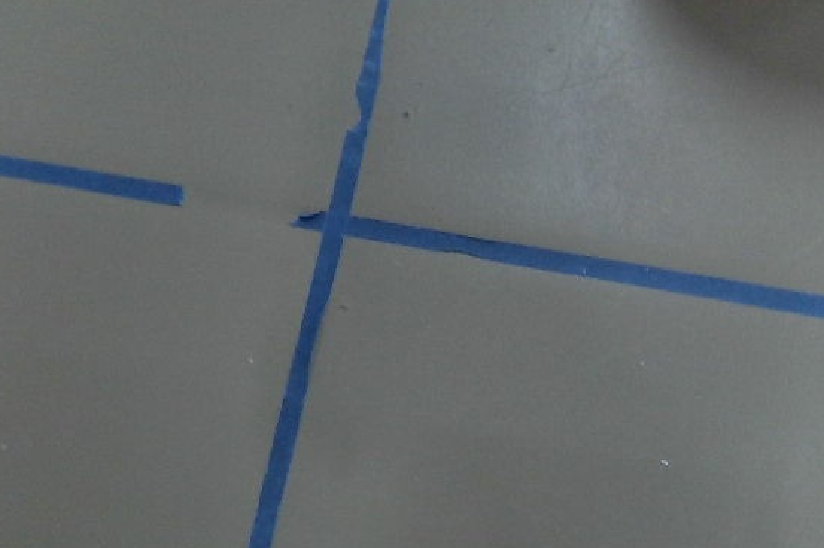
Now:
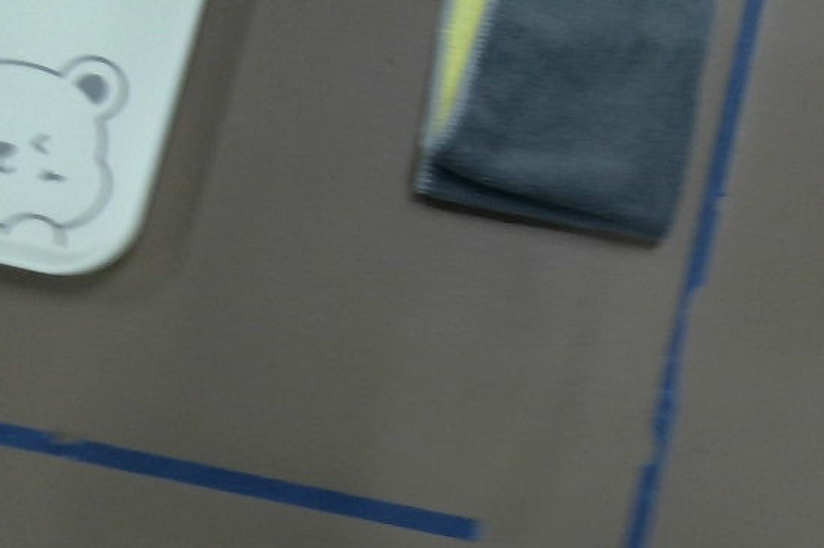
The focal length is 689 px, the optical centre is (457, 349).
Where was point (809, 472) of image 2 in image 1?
[520, 132]
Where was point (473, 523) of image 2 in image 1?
[180, 190]
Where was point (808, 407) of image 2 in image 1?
[518, 70]
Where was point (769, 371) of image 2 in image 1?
[478, 39]
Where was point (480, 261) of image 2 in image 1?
out of view
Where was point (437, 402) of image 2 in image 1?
[150, 82]
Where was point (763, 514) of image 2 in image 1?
[472, 173]
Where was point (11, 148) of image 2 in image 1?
out of view
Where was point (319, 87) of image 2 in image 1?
out of view
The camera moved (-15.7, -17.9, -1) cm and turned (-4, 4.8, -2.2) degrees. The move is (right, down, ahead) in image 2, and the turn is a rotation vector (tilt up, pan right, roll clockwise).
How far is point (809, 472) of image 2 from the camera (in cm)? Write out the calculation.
In image 1: (520, 132)
Lens distortion: small
With the camera's turn undone = (520, 132) rotated by (4, -4.8, 2.2) degrees = (472, 81)
Disparity in y = 81 − 472 = -391 px
Pixels from centre = 81 − 349 = -268 px
Depth = (focal length × move down − pixels from centre × move ahead) ÷ disparity = (689 × (-17.9) − (-268) × (-1)) ÷ (-391) = (-12333.1 − 268) ÷ (-391) = -12601.1 ÷ (-391) = 32.2 cm
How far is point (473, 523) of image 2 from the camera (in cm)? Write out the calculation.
In image 1: (180, 190)
Lens distortion: small
With the camera's turn undone = (180, 190) rotated by (4, -4.8, 2.2) degrees = (112, 119)
Disparity in y = 119 − 523 = -404 px
Pixels from centre = 119 − 349 = -230 px
Depth = (focal length × move down − pixels from centre × move ahead) ÷ disparity = (689 × (-17.9) − (-230) × (-1)) ÷ (-404) = (-12333.1 − 230) ÷ (-404) = -12563.1 ÷ (-404) = 31.1 cm
